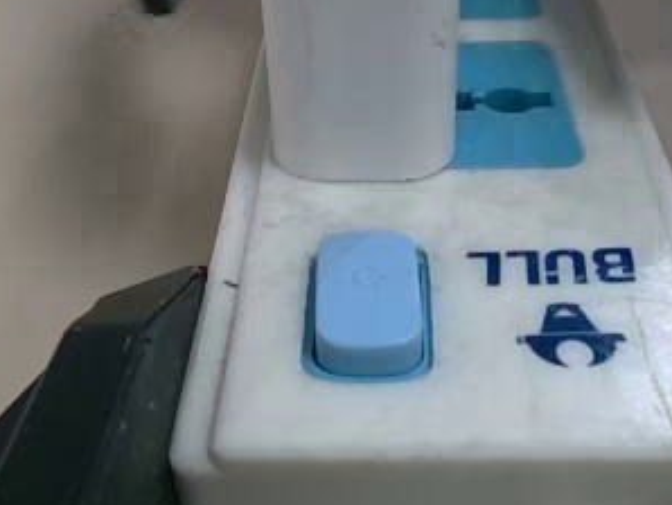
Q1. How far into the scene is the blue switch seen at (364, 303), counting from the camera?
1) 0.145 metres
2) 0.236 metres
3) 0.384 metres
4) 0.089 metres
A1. 4

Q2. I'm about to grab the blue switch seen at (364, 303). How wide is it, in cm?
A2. 1.2 centimetres

